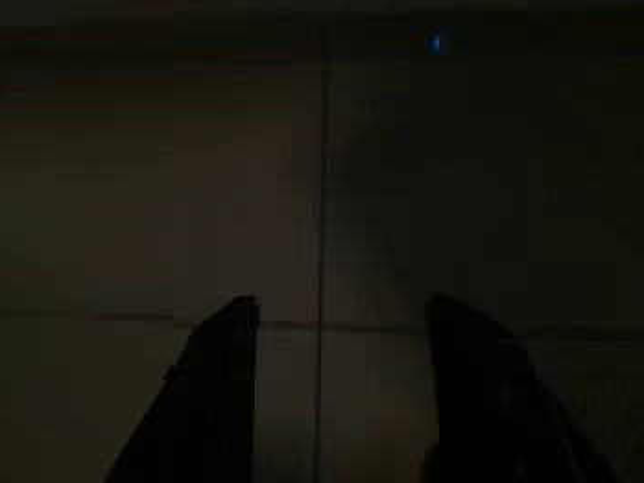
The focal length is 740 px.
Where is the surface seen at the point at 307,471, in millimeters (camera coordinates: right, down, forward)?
(-13, 198, 641)

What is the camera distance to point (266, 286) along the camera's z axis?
2.250 ft

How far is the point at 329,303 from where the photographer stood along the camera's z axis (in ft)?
2.226

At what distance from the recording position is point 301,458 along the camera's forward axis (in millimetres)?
643

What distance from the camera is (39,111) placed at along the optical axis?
2.545ft

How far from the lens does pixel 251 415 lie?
0.298 ft

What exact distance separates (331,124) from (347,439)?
294 millimetres

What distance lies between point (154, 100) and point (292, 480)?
0.406 metres

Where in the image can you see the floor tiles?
(477,196)

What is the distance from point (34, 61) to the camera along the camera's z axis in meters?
0.791

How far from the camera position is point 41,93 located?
2.563 feet

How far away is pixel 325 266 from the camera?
68.5 cm

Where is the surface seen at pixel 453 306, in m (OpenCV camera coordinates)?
(0.018, 0.009, 0.104)
